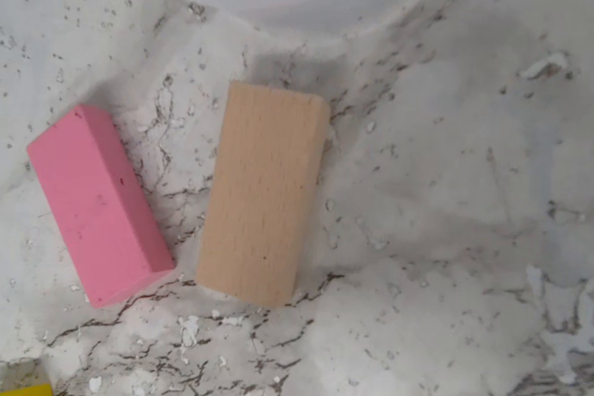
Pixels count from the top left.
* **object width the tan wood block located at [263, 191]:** 3.2 cm.
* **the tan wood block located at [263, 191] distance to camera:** 13.3 cm.
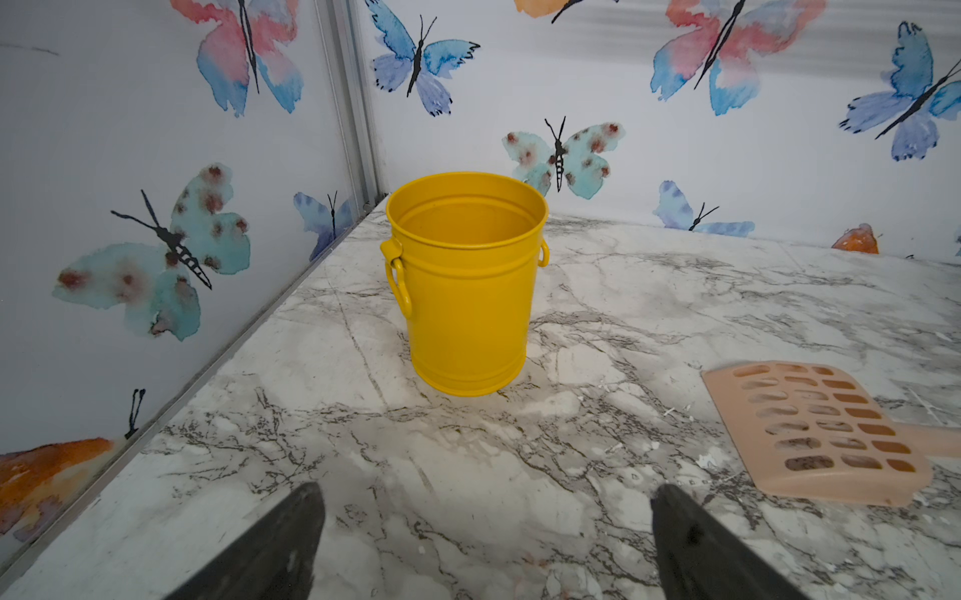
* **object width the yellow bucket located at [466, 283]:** 8.6 cm.
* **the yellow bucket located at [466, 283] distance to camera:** 18.2 cm.
